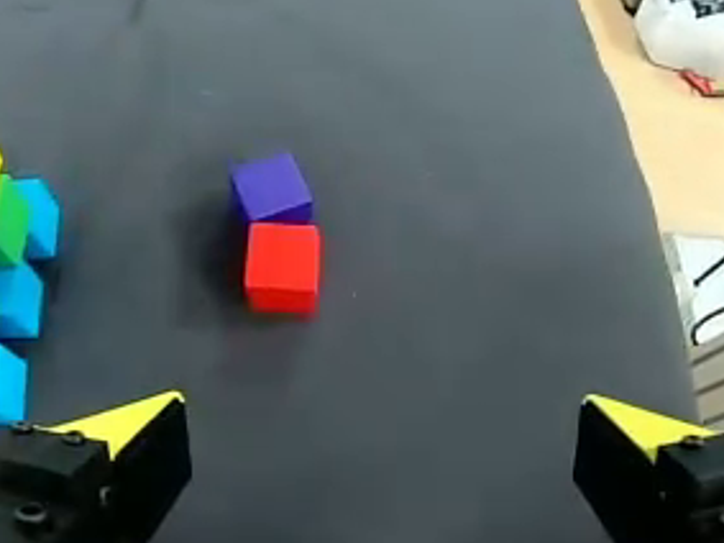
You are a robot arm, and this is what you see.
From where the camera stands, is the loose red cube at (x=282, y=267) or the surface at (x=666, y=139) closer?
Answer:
loose red cube at (x=282, y=267)
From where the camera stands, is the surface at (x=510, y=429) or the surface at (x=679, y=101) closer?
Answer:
surface at (x=510, y=429)
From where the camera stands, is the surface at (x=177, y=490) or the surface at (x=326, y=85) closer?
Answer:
surface at (x=177, y=490)
